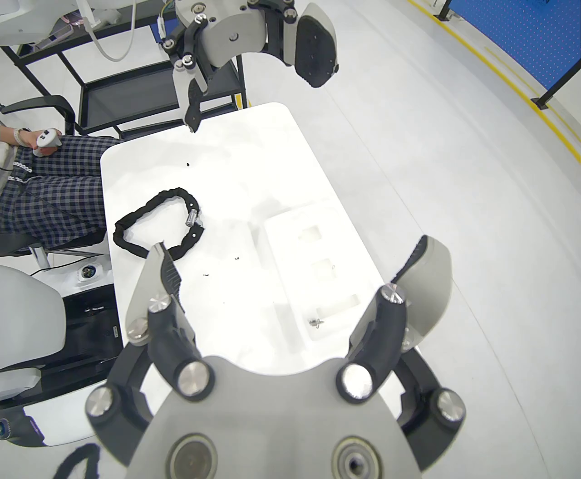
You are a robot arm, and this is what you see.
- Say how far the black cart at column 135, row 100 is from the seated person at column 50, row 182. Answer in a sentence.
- The vector from the black cart at column 135, row 100 to the seated person at column 50, row 182 has a length of 24.1in.
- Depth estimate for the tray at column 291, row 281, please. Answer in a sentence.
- The tray at column 291, row 281 appears at a camera distance of 20.3in.
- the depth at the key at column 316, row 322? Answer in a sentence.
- From the look of it, the key at column 316, row 322 is 18.0in from the camera.
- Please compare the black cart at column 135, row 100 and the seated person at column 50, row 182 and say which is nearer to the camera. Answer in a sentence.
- Between the seated person at column 50, row 182 and the black cart at column 135, row 100, the nearer to the camera turns out to be the seated person.
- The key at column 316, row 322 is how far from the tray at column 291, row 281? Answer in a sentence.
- The 3D distance between the tray at column 291, row 281 and the key at column 316, row 322 comes to 4.2in.
